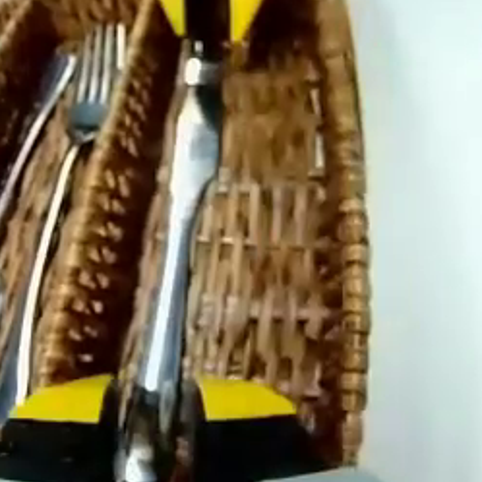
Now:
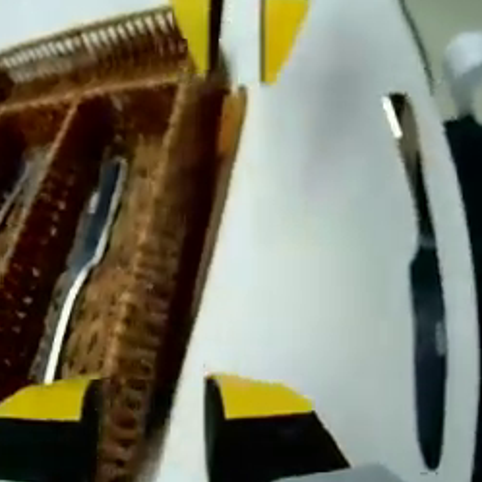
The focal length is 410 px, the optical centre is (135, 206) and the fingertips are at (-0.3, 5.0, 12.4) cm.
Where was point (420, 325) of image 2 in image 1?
out of view
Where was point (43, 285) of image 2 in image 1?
[134, 213]
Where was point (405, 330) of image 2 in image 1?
out of view
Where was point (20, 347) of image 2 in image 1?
[106, 310]
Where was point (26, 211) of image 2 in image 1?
[99, 110]
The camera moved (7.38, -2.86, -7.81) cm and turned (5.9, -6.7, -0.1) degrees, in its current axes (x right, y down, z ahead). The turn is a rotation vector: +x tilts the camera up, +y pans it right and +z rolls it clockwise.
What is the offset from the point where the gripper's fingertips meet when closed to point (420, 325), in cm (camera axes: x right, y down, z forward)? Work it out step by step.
In image 1: out of view, so can't triangulate
Depth ~ 15.4 cm
Right of the camera ~ 13.5 cm
Down from the camera ~ 5.7 cm
From the fingertips = (right, down, depth) - fingertips = (13.5, 5.7, 15.4) - (-0.3, 5.0, 12.4) = (13.8, 0.7, 3.0) cm
Would closing now pinch that exact spot? no
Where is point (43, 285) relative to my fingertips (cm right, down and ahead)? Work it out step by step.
In image 1: (134, 213)
Lens distortion: small
Corrected for the turn = (134, 213) rotated by (-5.9, 6.7, 0.1) degrees = (182, 256)
Shift in x = 182 - 43 = 139 px
Pixels from centre = 182 - 135 = 47 px
Depth = (focal length * move right - pixels from centre * move ahead) / shift = (410 * 7.38 - 47 * (-7.81)) / 139 = (3025.8 - (-367.07)) / 139 = 3392.87 / 139 = 24.4 cm
Right of the camera ~ -5.7 cm
Down from the camera ~ 4.9 cm
From the fingertips = (right, down, depth) - fingertips = (-5.7, 4.9, 24.4) - (-0.3, 5.0, 12.4) = (-5.4, -0.1, 12.0) cm
Would closing now pinch that exact spot? no
